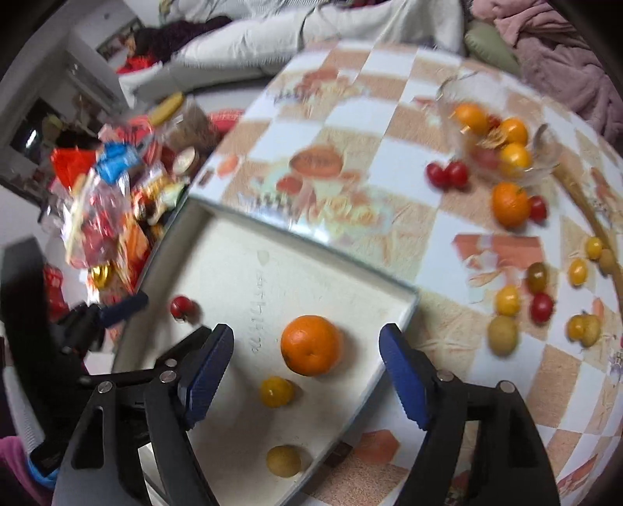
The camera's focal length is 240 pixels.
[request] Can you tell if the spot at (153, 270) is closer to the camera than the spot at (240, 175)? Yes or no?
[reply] yes
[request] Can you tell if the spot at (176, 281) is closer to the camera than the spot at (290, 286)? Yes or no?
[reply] no
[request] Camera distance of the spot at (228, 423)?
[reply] 0.159 m
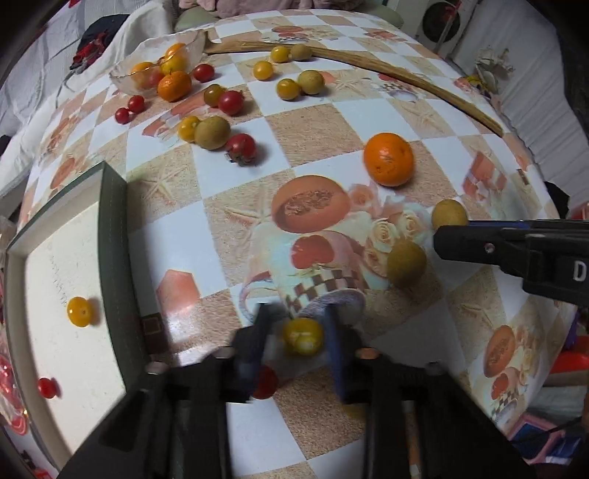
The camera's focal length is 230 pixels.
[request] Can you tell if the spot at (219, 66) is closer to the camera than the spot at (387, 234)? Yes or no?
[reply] no
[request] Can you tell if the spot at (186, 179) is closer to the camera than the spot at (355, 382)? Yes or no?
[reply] no
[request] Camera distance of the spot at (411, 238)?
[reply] 0.145 m
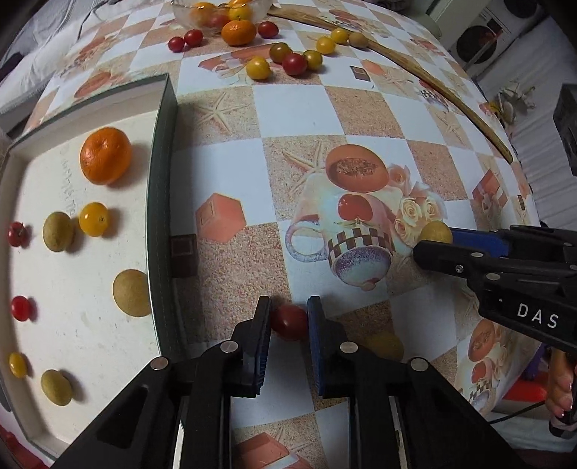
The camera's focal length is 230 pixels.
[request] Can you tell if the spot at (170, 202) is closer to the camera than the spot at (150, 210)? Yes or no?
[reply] no
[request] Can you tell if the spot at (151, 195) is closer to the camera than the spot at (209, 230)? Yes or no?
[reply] yes
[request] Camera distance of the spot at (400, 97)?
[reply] 0.201 m
